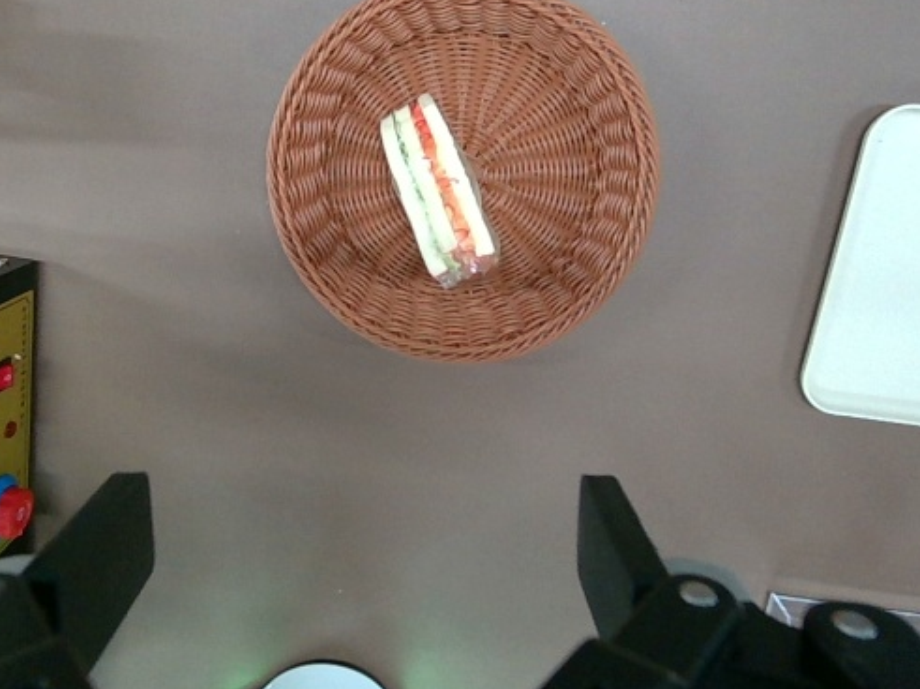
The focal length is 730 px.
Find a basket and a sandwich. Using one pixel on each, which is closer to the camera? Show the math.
Basket: pixel (570, 113), depth ≈ 57.5 cm
Sandwich: pixel (439, 193), depth ≈ 51.1 cm
Depths: 51.1 < 57.5
Answer: sandwich
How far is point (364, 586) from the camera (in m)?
0.689
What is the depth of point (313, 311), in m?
0.633
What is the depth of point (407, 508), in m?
0.669
